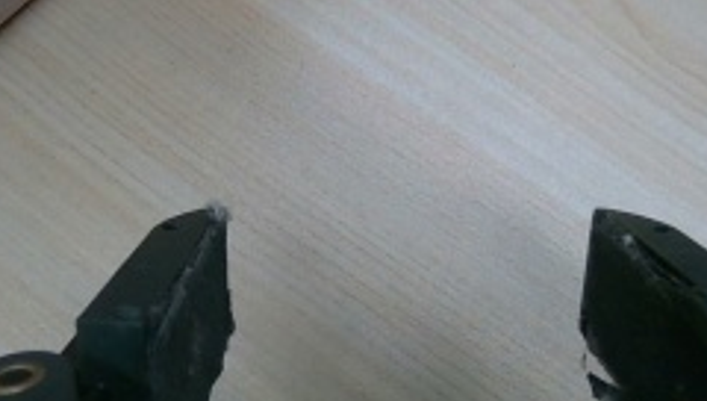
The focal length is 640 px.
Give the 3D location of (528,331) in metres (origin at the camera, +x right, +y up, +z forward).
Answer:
(0.036, -0.027, 0.133)

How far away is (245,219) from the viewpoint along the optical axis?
13.7cm

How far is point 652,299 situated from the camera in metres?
0.081

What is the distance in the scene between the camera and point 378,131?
145mm

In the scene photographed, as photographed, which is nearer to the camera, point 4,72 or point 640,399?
point 640,399

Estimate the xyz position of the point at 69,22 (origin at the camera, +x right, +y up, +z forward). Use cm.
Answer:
(-6.6, 4.1, 14.8)

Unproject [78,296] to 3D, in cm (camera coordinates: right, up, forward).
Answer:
(-5.6, -1.9, 12.9)

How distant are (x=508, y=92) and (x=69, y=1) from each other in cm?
10.5

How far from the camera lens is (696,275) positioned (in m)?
0.076

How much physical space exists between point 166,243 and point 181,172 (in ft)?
0.191

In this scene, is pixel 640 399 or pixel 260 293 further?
pixel 260 293

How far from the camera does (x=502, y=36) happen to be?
155mm

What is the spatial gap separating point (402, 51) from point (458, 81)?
0.049 feet

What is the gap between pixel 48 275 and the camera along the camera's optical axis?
130mm

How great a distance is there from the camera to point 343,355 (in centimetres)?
12.9

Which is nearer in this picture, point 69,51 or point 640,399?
point 640,399

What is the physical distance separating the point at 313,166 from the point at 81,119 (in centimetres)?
5.2

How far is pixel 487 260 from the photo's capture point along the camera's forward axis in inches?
5.40

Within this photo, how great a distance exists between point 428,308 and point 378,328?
0.45 inches

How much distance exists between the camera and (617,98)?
152 millimetres

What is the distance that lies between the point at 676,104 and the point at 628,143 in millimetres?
17
